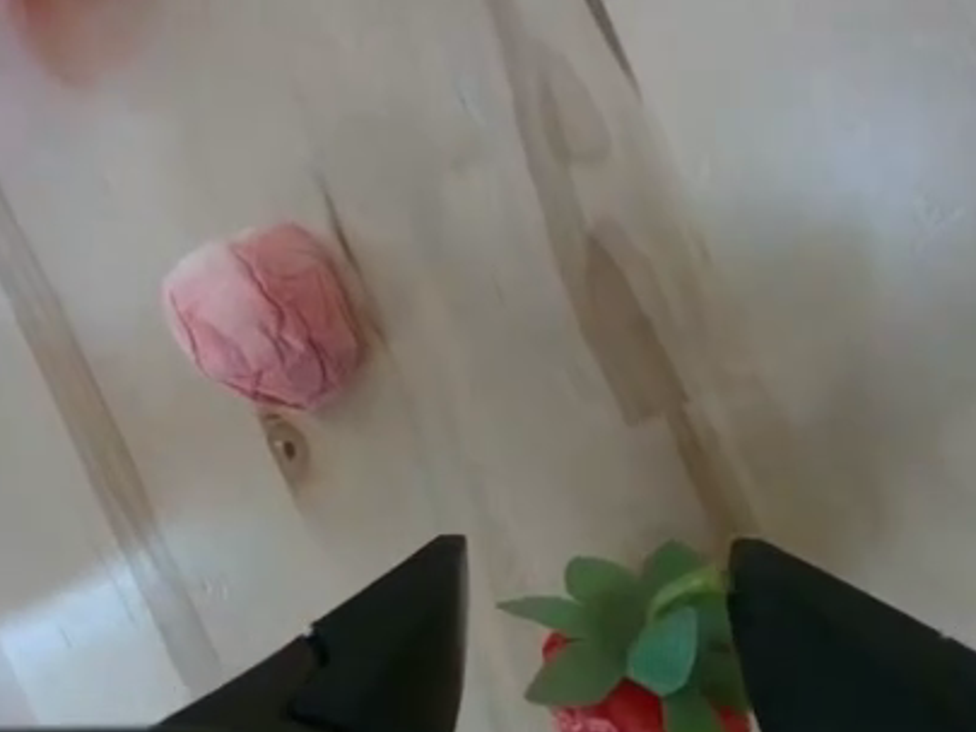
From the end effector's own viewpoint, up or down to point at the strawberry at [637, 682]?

down

